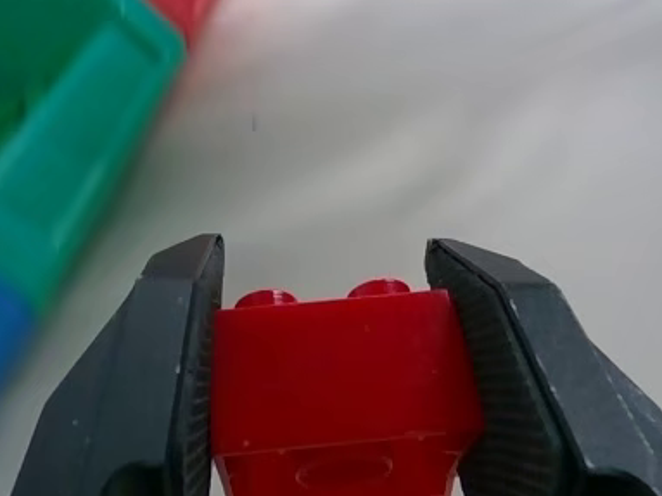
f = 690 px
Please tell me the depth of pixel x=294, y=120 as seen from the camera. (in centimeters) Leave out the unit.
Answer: 25.9
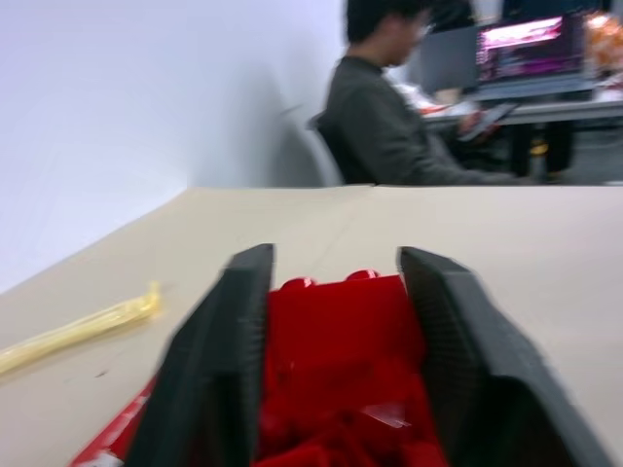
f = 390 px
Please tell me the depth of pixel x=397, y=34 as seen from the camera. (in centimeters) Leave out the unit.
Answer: 91.7
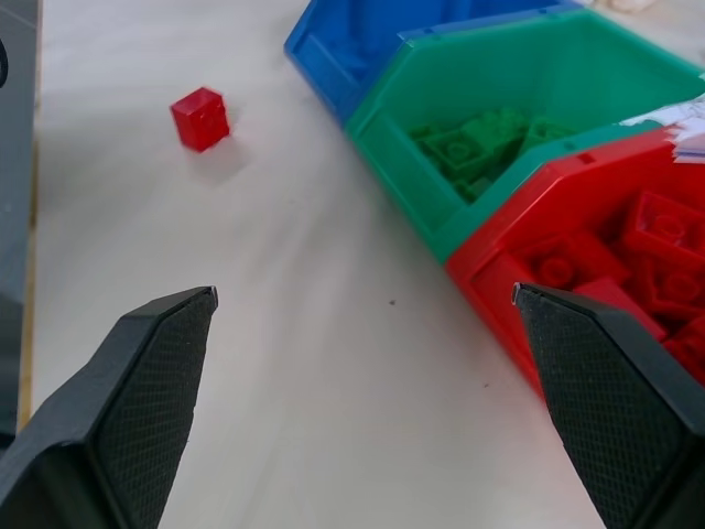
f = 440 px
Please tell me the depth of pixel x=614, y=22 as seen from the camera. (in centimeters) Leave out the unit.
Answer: 27.4
